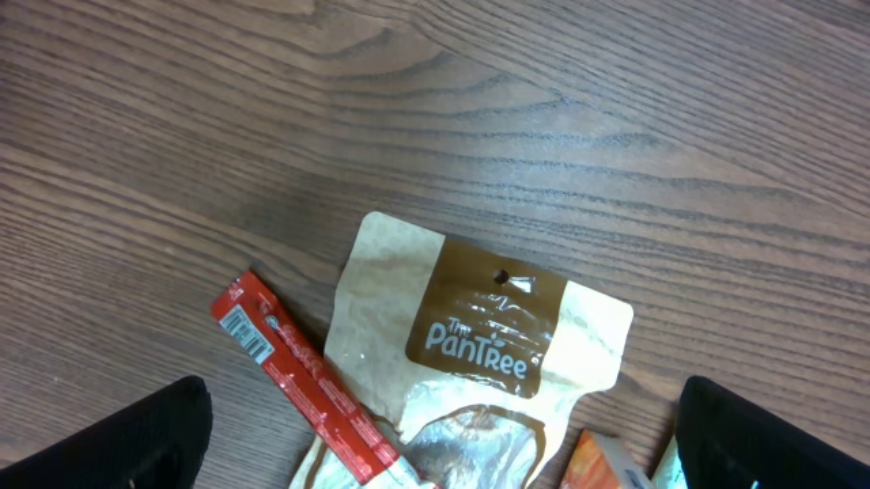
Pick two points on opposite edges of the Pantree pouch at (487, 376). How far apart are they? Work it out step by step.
Real size ≈ 13.4 cm
Opposite edges: (332, 321), (572, 406)
Apparent size = √((572 − 332)² + (406 − 321)²) = 255 px
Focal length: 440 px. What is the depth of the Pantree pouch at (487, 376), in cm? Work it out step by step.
Distance = focal length × real size / apparent size = 440 × 13.4 / 255 = 23.1 cm
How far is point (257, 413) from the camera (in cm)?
24.9
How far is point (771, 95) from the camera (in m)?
0.23
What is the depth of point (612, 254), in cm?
23.8
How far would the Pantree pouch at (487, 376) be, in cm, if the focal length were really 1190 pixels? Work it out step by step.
Distance = focal length × real size / apparent size = 1190 × 13.4 / 255 = 62.5 cm
